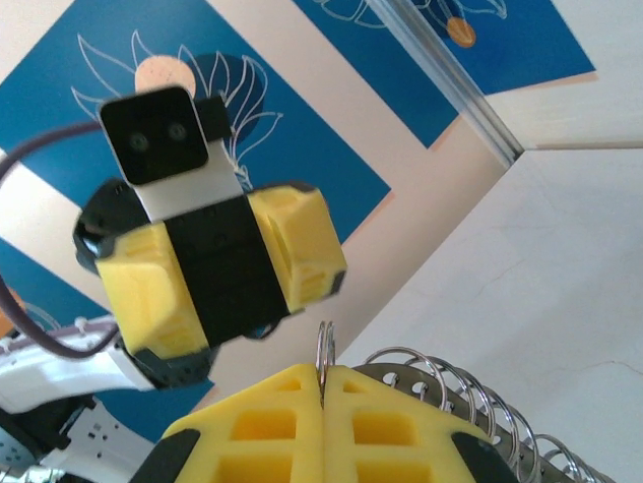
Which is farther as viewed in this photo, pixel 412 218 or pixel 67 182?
pixel 412 218

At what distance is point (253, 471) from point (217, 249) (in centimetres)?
14.5

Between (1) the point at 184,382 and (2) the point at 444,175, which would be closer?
(1) the point at 184,382

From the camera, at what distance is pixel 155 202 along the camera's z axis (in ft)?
0.653

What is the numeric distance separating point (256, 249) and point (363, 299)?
663 millimetres

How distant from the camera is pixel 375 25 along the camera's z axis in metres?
0.737

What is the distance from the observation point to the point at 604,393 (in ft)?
1.262

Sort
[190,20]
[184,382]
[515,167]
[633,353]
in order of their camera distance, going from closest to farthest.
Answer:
[184,382] < [633,353] < [190,20] < [515,167]

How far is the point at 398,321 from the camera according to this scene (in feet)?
2.354

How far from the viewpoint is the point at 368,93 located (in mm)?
761

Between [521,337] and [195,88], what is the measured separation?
2.099ft

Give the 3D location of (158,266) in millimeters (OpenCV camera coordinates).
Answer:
(-49, 8, 119)

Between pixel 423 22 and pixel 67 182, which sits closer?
pixel 67 182

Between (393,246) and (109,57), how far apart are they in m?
0.620

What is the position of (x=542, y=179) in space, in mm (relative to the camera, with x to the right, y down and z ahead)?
(381, -106, 683)

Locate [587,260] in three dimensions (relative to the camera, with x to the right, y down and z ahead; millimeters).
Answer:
(337, 25, 502)

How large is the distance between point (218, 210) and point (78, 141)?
0.614m

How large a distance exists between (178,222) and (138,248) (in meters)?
0.051

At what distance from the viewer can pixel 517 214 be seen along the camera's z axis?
2.202 feet

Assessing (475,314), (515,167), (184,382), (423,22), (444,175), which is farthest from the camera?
(444,175)

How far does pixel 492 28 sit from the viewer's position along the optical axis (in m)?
0.616

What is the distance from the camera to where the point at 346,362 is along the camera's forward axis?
0.749m

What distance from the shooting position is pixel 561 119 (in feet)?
2.185
